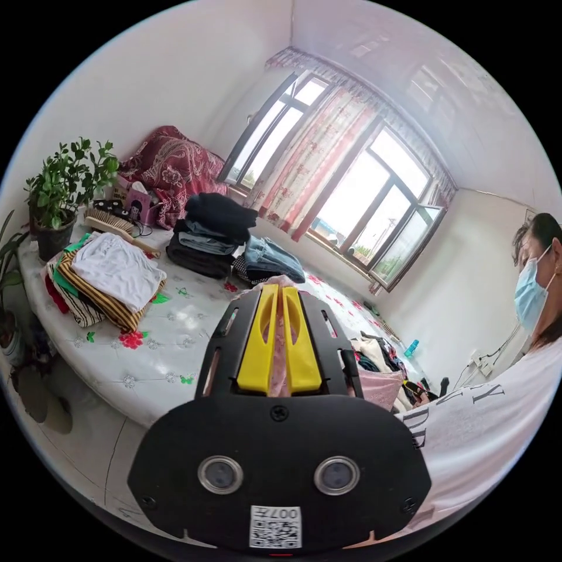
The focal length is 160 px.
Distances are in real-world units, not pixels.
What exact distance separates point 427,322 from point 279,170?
10.426 ft

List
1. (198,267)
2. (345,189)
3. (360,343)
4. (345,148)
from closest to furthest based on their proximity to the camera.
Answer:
1. (198,267)
2. (360,343)
3. (345,148)
4. (345,189)

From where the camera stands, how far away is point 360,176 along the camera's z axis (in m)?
2.222

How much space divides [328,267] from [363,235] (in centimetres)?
100.4

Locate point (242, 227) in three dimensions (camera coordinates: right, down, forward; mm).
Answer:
(-261, -379, 1015)

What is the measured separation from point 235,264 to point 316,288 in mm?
1248

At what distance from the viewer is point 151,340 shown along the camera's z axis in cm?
47.8

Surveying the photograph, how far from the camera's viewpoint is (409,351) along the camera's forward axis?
1.907 m

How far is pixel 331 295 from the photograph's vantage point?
2187 millimetres

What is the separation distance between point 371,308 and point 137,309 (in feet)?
10.989

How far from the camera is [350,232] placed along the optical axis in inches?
108.60

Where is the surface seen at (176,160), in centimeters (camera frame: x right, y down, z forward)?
(-87.4, -103.7, 95.1)

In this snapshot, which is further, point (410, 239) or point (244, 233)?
point (410, 239)

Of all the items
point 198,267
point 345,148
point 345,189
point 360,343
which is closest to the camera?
point 198,267

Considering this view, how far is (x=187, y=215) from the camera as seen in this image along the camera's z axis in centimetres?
84.6

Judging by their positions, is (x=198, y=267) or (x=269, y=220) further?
(x=269, y=220)

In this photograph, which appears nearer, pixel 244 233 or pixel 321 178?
pixel 244 233

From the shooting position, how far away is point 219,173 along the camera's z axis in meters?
1.630

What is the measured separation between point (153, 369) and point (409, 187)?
4.076 meters

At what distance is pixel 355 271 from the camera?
8.918 feet

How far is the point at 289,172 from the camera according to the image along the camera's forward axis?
2.007m

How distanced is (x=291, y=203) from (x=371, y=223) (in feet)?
5.208

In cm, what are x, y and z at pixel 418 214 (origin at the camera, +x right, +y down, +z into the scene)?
(269.3, -139.8, 238.7)
